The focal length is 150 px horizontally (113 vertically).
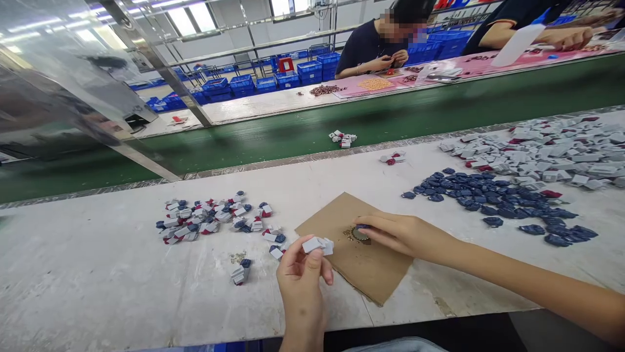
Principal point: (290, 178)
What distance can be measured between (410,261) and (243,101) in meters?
1.185

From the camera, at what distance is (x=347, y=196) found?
344 mm

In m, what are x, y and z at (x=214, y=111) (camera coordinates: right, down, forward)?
(-0.428, -0.497, 0.867)

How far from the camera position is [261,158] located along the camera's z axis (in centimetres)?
49.5

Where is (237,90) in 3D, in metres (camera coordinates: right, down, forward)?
(-1.067, -2.346, 3.114)

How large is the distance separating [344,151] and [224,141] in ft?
1.846

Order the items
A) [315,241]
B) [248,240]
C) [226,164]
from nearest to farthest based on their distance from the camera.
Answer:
[315,241] → [248,240] → [226,164]

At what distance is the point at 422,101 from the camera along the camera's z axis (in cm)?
76.8

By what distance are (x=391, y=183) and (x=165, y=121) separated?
4.095 feet

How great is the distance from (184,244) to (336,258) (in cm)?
30.3

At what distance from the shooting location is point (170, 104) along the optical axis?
3526 millimetres

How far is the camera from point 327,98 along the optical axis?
760 millimetres

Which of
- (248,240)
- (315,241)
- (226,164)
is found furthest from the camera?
(226,164)

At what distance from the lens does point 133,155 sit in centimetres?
35.9

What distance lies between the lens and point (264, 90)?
3.125 meters

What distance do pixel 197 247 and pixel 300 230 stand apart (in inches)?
8.50

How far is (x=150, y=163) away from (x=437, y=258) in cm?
58.0

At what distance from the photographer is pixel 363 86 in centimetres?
80.1

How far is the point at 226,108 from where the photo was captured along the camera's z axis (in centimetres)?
87.4

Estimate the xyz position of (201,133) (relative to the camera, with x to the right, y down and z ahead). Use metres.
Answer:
(-0.445, -0.298, 0.765)

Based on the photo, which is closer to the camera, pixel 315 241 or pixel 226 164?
pixel 315 241

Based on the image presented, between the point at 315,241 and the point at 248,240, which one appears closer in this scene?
the point at 315,241
